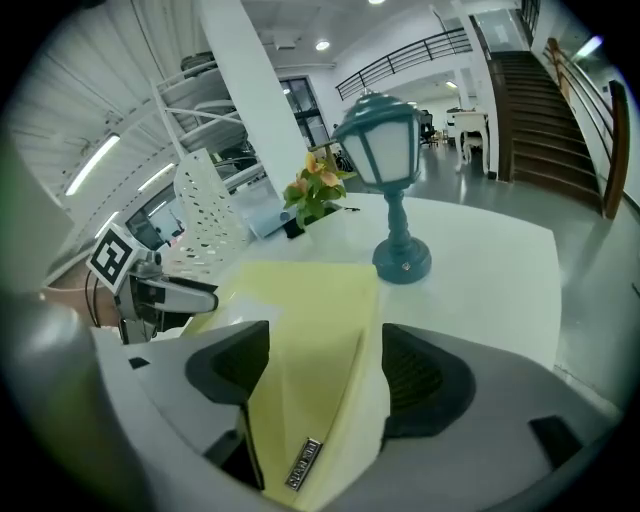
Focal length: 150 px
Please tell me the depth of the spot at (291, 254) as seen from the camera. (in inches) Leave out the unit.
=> 12.2
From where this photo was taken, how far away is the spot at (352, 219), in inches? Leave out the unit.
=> 13.1
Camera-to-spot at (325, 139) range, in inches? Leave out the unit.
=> 224.8
